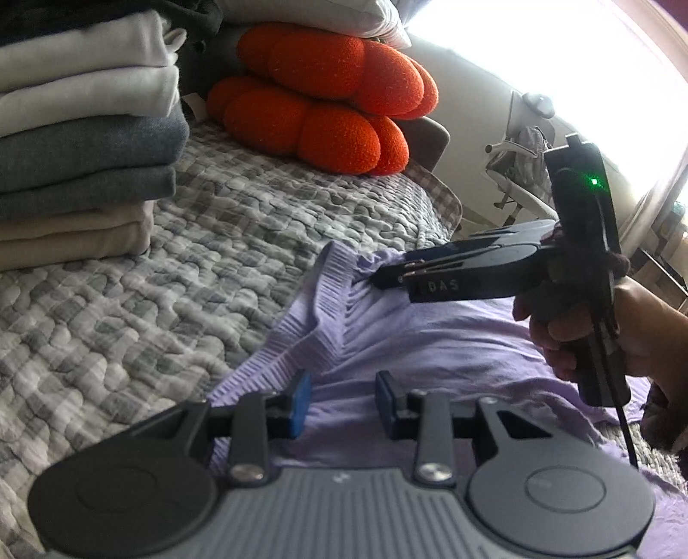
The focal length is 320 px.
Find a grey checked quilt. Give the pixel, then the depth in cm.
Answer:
(171, 280), 19.5 cm

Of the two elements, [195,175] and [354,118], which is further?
[354,118]

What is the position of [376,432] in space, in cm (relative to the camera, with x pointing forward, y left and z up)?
(14.3, -1.7, -6.1)

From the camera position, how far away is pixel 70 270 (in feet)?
0.531

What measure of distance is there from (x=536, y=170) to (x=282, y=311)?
5.746 feet

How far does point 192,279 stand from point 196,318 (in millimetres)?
37

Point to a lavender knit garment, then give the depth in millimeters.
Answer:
[430,344], 207 millimeters

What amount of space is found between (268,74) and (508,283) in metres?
0.458

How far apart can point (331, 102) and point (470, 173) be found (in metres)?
1.953

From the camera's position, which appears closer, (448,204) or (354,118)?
(354,118)

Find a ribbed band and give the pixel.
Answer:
(310, 310)

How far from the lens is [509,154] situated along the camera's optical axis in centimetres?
146.3

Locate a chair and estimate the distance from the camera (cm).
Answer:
(501, 163), 151.5 cm

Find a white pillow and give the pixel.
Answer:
(323, 13)

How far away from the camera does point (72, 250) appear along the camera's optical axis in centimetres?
16.1

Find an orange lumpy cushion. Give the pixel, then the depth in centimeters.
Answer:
[323, 99], 41.6 centimeters

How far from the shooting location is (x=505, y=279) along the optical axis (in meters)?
0.158

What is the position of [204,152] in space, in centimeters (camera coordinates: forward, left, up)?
(35.0, 17.2, 19.2)

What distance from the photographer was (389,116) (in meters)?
0.481

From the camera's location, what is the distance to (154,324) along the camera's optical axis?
0.163 metres

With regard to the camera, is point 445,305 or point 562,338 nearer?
point 562,338

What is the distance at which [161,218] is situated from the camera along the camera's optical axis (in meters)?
0.242

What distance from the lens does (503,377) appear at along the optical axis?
7.92 inches
